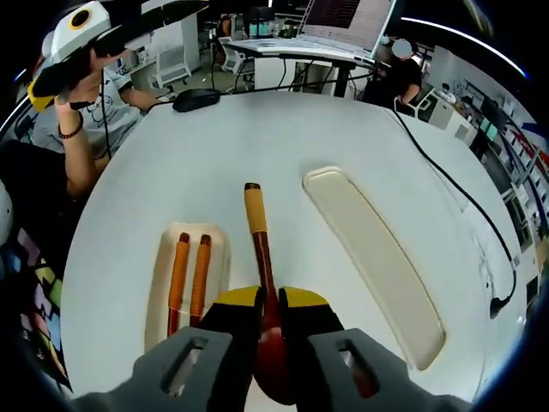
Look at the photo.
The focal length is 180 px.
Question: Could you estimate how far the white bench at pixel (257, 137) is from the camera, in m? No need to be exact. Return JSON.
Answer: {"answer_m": 0.23}

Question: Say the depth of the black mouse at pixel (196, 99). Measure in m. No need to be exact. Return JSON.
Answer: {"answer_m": 0.28}

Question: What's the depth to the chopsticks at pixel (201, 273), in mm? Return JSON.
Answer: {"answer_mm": 116}

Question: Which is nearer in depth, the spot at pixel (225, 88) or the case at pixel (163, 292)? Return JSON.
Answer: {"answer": "case at pixel (163, 292)"}

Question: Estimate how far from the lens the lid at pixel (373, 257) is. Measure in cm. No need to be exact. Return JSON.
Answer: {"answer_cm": 14}

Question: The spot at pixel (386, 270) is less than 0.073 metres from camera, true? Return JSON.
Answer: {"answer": false}

